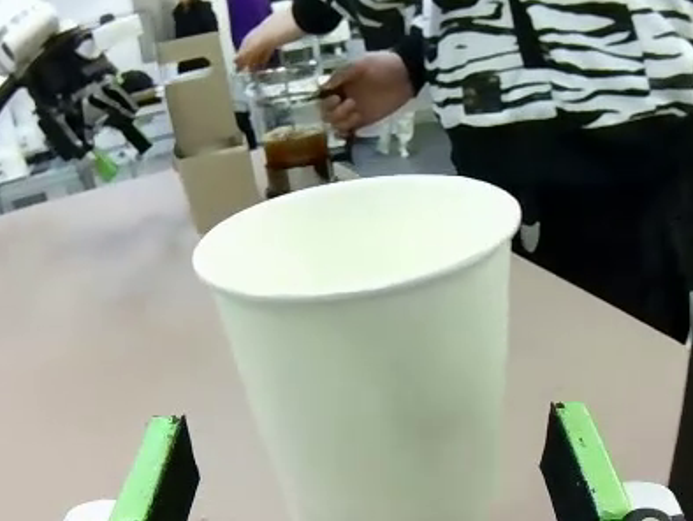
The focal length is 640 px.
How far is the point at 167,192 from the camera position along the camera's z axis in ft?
3.12

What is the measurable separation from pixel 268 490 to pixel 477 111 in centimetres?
42.7

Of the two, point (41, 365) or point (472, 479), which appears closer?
point (472, 479)

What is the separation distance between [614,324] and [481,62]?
299mm

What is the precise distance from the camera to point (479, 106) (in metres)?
0.60

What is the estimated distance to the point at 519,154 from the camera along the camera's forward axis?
59.3cm

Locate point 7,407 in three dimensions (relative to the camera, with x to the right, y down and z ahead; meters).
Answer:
(-0.249, 0.108, 0.418)

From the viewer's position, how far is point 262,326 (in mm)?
141

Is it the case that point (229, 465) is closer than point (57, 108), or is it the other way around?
point (229, 465)

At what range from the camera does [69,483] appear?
1.084 feet

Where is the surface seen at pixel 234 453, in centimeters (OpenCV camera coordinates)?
(-6.2, 10.8, 34.4)

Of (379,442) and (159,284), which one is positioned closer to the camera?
(379,442)

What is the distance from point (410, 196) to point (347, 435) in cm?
7.3

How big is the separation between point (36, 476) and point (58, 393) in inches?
3.87

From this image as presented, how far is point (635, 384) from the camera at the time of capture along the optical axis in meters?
0.34

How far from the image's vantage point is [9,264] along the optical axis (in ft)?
2.44

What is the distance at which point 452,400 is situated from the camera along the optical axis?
150mm

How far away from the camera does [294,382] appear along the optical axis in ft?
0.48

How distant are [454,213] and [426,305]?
50mm

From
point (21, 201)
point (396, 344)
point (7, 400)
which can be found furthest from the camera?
point (21, 201)

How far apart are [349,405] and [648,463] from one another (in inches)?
8.41

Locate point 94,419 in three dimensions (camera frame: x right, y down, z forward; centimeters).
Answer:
(-16.6, 10.5, 39.1)

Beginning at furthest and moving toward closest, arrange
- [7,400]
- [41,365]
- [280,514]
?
[41,365] → [7,400] → [280,514]
